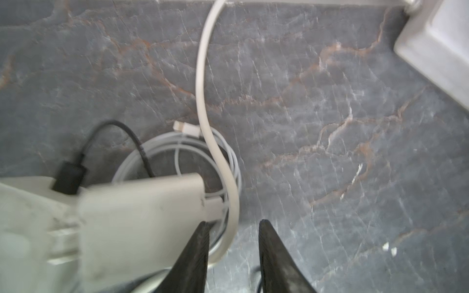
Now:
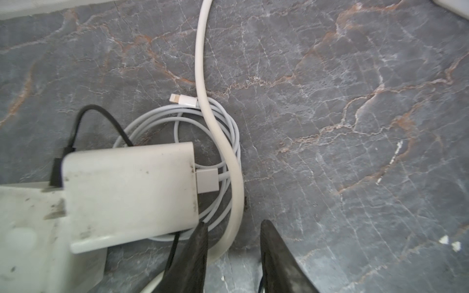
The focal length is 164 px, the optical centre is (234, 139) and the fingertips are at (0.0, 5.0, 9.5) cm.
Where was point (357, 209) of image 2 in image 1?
[324, 219]
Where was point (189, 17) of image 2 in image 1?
[189, 29]
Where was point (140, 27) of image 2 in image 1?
[139, 30]
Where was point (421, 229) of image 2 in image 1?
[370, 237]
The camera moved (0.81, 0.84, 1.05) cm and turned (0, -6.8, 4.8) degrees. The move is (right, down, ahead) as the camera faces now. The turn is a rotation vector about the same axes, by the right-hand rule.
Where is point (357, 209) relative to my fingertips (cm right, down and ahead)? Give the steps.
Match in image 1: (324, 219)
Lens distortion: small
With the camera's turn undone = (324, 219) rotated by (0, 6.8, -4.8) degrees = (358, 216)
Parallax in y = 216 − 209 = 7 px, too small to triangulate
Estimated depth ≈ 10.9 cm
Right of the camera ≈ 8.2 cm
Down from the camera ≈ 4.3 cm
Offset = (right, down, depth) − fingertips = (8.2, 4.3, 10.9) − (0.0, 5.0, 9.5) = (8.2, -0.7, 1.4) cm
Would closing now pinch that exact spot? no
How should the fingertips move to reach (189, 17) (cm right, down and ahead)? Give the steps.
Match in image 1: (189, 29)
Lens distortion: small
With the camera's turn undone = (189, 29) rotated by (0, 6.8, -4.8) degrees = (201, 35)
Parallax in y = 35 − 17 = 18 px
Pixels from centre = 35 − 139 = -104 px
Depth = (focal length × move down − pixels from centre × move ahead) ÷ parallax = (164 × 0.84 − (-104) × 1.05) ÷ 18 = (137.76 − (-109.2)) ÷ 18 = 246.96 ÷ 18 = 13.7 cm
Right of the camera ≈ -3.7 cm
Down from the camera ≈ -9.5 cm
Offset = (right, down, depth) − fingertips = (-3.7, -9.5, 13.7) − (0.0, 5.0, 9.5) = (-3.7, -14.5, 4.2) cm
Would closing now pinch that exact spot? no
